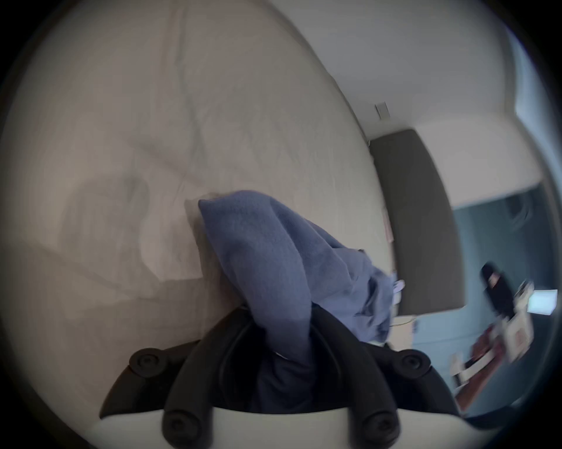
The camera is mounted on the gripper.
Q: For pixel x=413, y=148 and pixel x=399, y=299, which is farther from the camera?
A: Pixel x=413, y=148, I'd say.
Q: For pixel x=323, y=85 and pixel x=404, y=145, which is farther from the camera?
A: Pixel x=404, y=145, I'd say.
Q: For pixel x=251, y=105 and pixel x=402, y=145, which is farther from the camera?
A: Pixel x=402, y=145, I'd say.
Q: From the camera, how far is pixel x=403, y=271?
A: The depth is 0.865m.
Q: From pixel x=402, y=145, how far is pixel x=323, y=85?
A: I get 1.162m.
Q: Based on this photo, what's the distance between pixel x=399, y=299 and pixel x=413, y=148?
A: Estimated: 1.178m.
